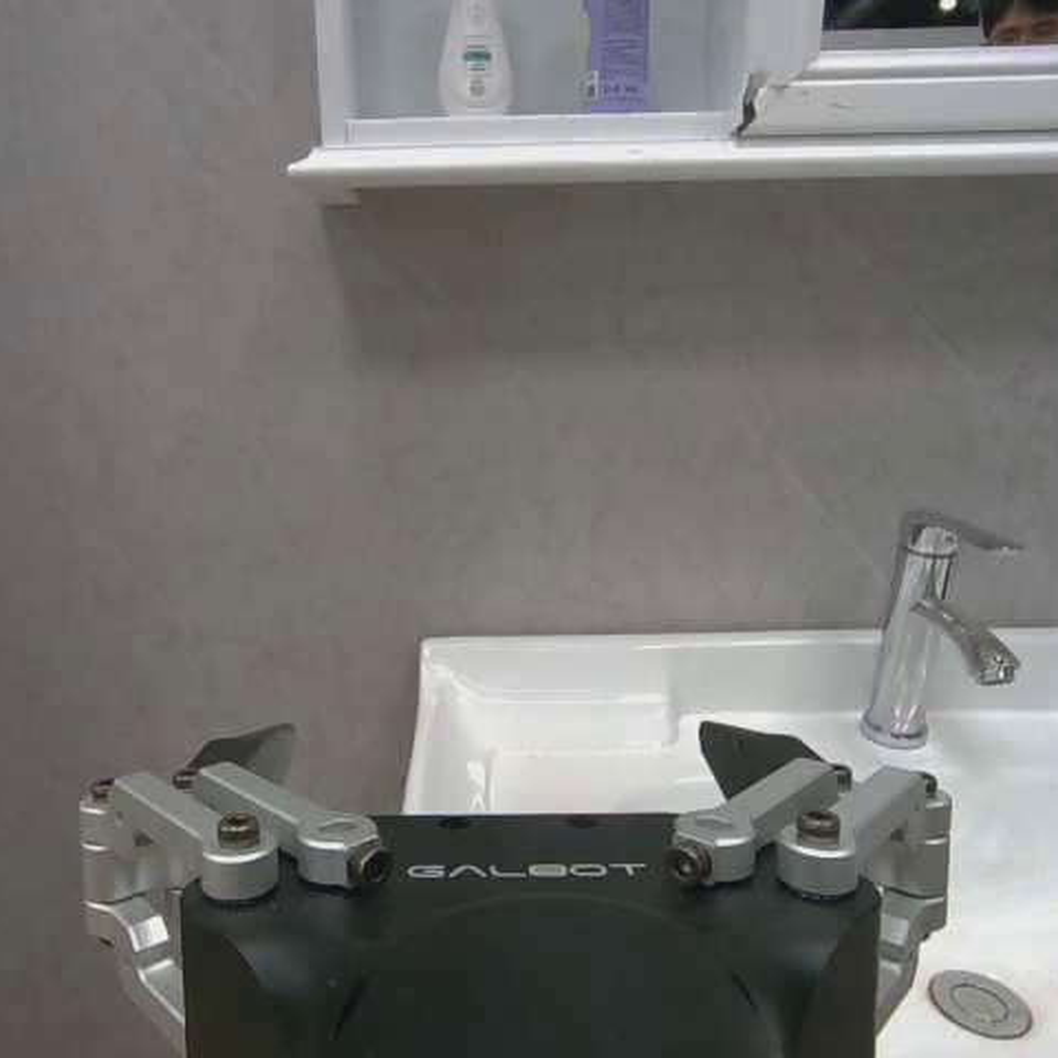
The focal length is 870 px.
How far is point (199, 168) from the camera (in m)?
0.683
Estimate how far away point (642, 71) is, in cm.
57.9
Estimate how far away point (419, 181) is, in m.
0.565
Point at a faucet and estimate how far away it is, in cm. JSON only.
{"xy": [922, 616], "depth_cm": 66.7}
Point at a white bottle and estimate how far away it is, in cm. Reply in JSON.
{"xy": [477, 71], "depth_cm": 58.0}
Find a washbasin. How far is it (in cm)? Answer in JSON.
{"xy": [574, 721], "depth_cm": 72.6}
